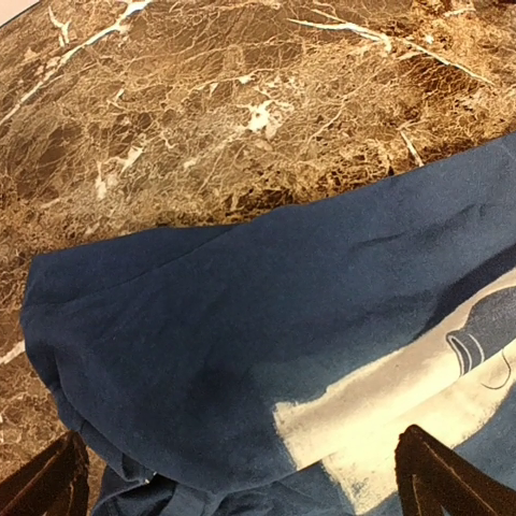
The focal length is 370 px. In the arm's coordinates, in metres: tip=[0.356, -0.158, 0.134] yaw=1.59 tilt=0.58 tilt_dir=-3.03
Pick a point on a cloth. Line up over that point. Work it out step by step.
Cloth: pixel (245, 368)
Spot straight below the gripper: (252, 404)
Error right in the image: about -0.003 m
Error up in the image: about 0.016 m
Image right, in the arm's axes = (cos(yaw), sin(yaw)) = (cos(1.59), sin(1.59)) = (-0.019, 1.000)
Image up, in the arm's axes = (-sin(yaw), cos(yaw)) = (-1.000, -0.019)
Move = error right * image right + error up * image up = -0.003 * (-0.019, 1.000) + 0.016 * (-1.000, -0.019) = (-0.016, -0.003) m
Target = tip + move = (0.356, -0.158) + (-0.016, -0.003) = (0.340, -0.161) m
Distance to move = sqrt((-0.016)^2 + (-0.003)^2) = 0.016 m
Lined up already (within 0.02 m)? 0.016 < 0.02, so yes
